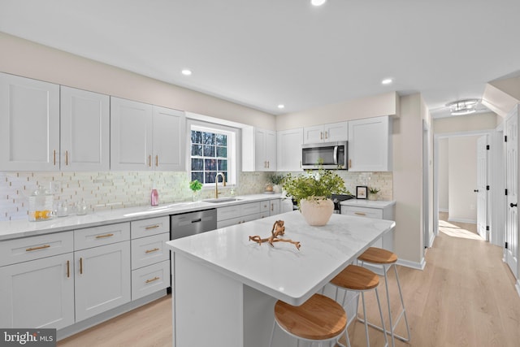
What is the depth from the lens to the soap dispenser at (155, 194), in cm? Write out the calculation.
Edges: (153, 185), (153, 206)
Real size parallel to the image plane: about 27.3 cm
Size in pixels = 206 - 185 = 21 px
Focal length: about 240 px
Depth = focal length * real size / size in pixels = 240 * 27.3 / 21 = 312.0 cm
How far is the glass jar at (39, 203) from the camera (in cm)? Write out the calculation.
Edges: (40, 186), (40, 220)
Real size parallel to the image plane: about 31.3 cm
Size in pixels = 220 - 186 = 34 px
Depth = focal length * real size / size in pixels = 240 * 31.3 / 34 = 220.9 cm
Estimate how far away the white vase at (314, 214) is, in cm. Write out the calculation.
Edges: (299, 210), (333, 210)
Real size parallel to the image plane: about 25.7 cm
Size in pixels = 333 - 299 = 34 px
Depth = focal length * real size / size in pixels = 240 * 25.7 / 34 = 181.4 cm
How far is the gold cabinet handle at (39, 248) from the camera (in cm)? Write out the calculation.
Edges: (25, 250), (50, 245)
Real size parallel to the image plane: about 19.6 cm
Size in pixels = sqrt((50 - 25)^2 + (250 - 245)^2) = 25 px
Depth = focal length * real size / size in pixels = 240 * 19.6 / 25 = 188.2 cm
